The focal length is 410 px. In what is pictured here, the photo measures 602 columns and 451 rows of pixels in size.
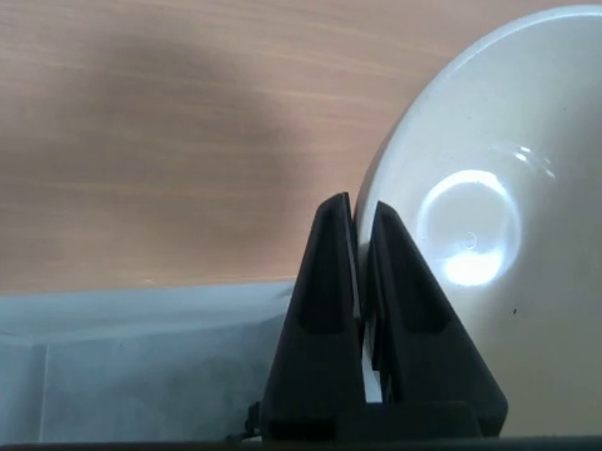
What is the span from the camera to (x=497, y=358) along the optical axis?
0.547ft

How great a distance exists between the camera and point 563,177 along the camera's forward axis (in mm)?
166

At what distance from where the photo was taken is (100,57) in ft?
0.811

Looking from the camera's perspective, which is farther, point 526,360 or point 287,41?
point 287,41

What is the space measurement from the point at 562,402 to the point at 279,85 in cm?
24.3

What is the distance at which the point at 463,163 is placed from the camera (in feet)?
0.542

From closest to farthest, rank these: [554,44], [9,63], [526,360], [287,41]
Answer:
[554,44]
[526,360]
[9,63]
[287,41]

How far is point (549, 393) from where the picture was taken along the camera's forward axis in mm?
152

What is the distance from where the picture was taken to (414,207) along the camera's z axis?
166 mm

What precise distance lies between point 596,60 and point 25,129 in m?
0.266

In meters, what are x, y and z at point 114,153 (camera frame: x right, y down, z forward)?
(-0.107, -0.041, 0.242)

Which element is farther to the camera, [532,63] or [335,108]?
[335,108]

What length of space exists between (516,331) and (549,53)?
0.364 feet

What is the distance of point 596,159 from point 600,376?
0.282 feet

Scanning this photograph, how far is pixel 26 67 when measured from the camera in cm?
23.2

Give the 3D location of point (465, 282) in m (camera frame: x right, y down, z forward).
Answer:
(0.073, 0.025, 0.176)

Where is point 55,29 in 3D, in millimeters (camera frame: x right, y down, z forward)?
(-139, -112, 241)

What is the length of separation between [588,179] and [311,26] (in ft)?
0.733

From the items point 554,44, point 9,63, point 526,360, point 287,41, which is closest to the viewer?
point 554,44

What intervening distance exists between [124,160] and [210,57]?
89 millimetres

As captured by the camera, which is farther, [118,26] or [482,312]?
[118,26]

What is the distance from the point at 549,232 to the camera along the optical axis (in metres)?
0.172

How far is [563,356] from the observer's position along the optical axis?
0.157 metres
